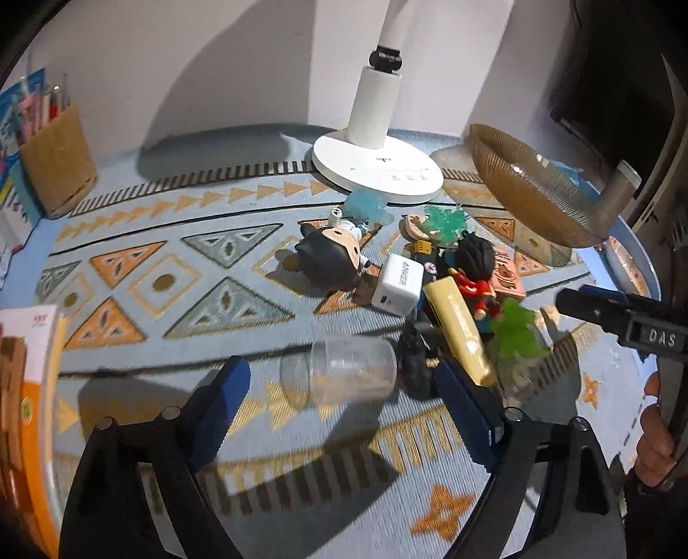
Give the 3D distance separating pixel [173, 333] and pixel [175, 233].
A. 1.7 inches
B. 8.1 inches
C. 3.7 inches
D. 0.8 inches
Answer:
C
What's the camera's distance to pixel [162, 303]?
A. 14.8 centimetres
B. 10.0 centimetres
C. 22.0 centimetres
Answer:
A
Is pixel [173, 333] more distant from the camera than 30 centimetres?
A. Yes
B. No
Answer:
B
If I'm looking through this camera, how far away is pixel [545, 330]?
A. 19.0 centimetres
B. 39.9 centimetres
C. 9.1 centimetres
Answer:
A
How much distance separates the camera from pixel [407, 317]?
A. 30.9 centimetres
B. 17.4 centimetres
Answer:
B
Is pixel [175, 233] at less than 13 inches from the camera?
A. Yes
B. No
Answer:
A
